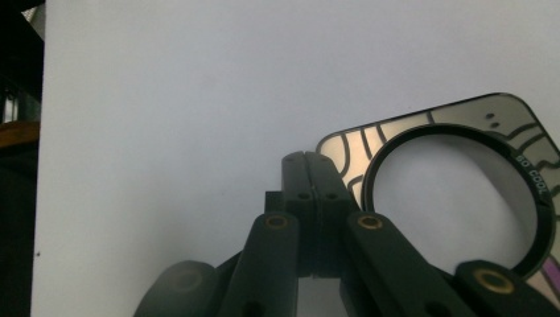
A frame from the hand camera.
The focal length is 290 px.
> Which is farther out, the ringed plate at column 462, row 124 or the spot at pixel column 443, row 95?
the spot at pixel column 443, row 95
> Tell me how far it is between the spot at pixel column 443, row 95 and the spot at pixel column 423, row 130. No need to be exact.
approximately 4 centimetres
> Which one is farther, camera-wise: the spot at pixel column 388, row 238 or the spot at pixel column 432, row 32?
the spot at pixel column 432, row 32
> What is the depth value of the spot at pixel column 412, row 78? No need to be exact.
approximately 12 centimetres
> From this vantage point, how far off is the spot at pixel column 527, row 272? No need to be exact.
approximately 8 centimetres
